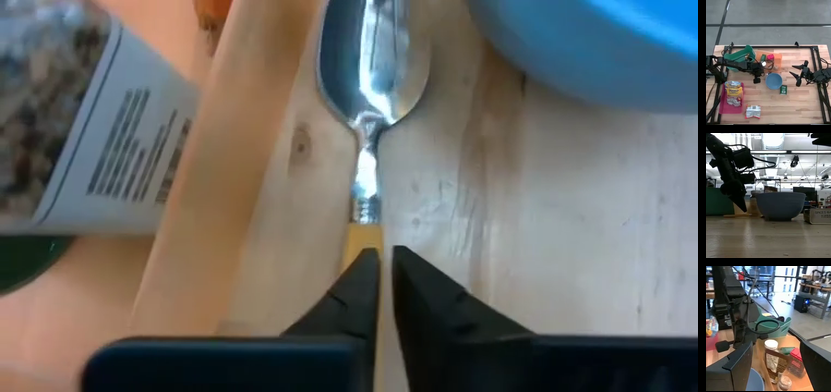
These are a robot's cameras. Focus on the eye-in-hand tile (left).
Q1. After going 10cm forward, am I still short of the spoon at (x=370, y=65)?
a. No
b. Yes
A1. a

